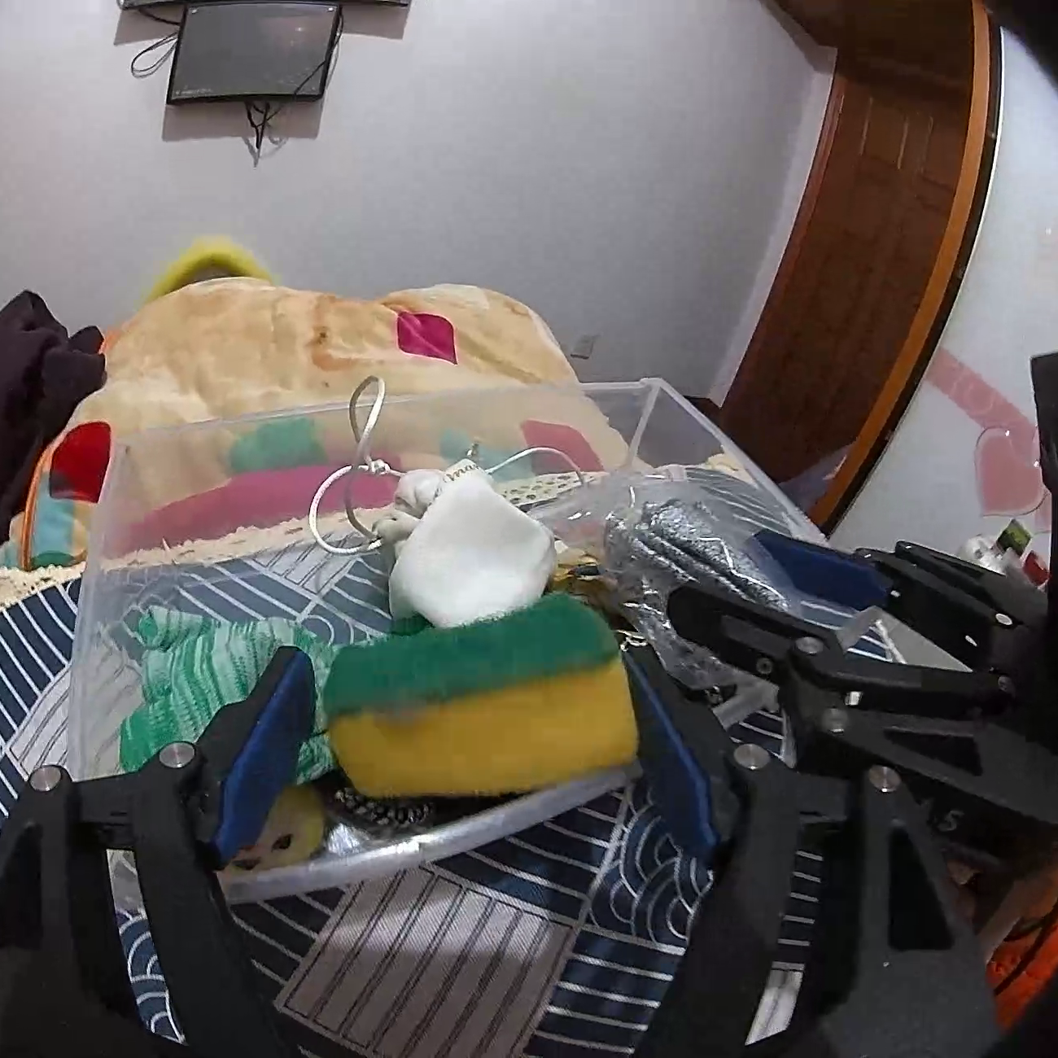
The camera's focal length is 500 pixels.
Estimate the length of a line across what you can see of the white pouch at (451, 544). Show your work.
Actual size ≈ 5.4 cm
Edge pixels: (394, 546), (554, 541)
Size in pixels = √((554 - 394)² + (546 - 541)²) = 160 px
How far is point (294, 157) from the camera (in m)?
0.979
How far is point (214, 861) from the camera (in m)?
0.058
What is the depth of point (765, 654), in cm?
10.6
